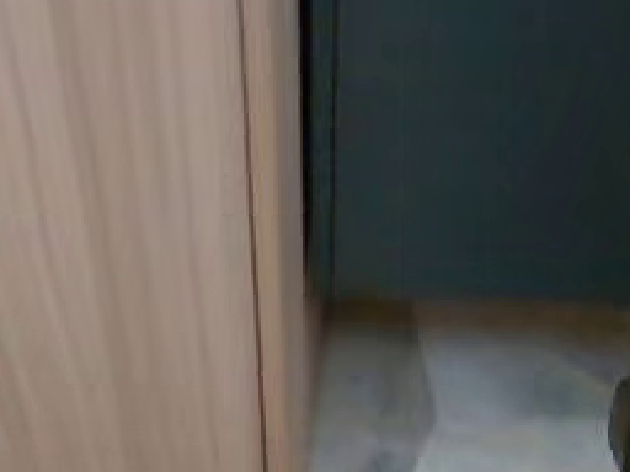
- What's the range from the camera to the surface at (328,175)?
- ~0.796 m
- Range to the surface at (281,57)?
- ~0.639 m
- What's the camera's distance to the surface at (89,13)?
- ~0.557 m
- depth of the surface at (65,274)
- ~0.658 m
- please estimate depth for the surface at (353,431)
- ~1.030 m
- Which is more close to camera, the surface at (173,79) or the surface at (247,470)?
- The surface at (173,79)
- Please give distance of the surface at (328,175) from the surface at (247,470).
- ~0.240 m
